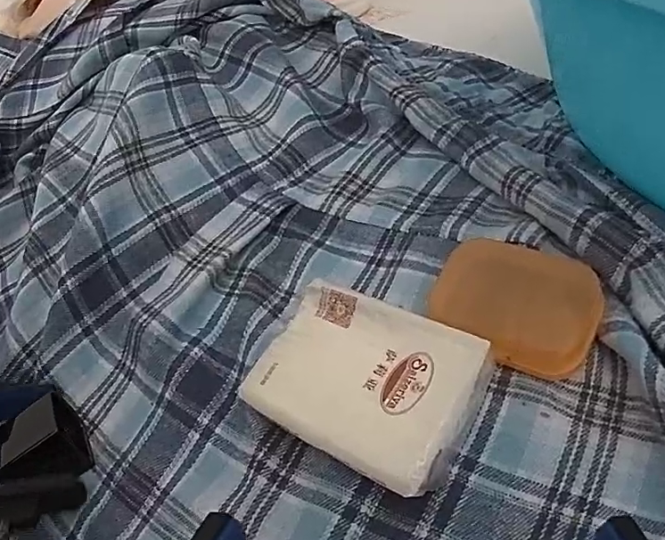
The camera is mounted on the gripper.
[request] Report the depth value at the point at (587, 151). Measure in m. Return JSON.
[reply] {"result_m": 0.236}
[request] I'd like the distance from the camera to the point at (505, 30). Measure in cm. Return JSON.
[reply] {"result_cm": 37.1}
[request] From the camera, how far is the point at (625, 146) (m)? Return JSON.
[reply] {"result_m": 0.195}
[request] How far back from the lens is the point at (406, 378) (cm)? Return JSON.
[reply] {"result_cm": 17.4}
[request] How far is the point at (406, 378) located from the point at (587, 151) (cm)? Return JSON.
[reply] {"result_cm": 14.7}
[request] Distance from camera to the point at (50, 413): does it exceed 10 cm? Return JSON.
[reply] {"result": true}
